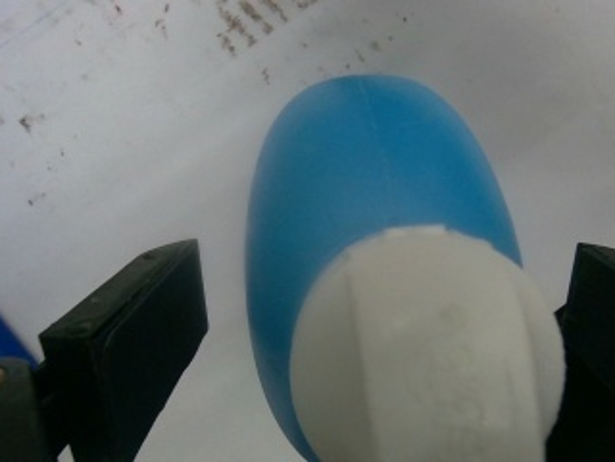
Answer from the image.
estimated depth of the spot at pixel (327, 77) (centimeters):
23.4
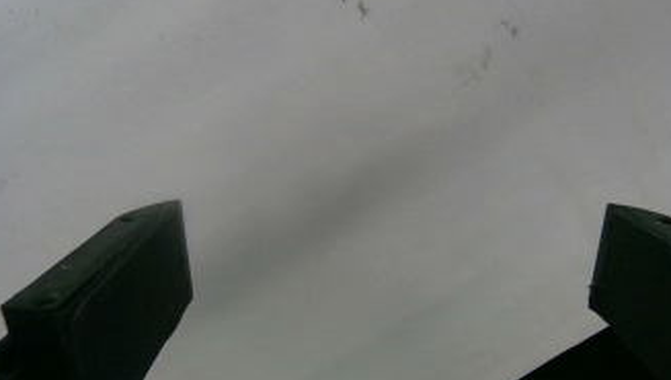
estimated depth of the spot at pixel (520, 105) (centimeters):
15.8
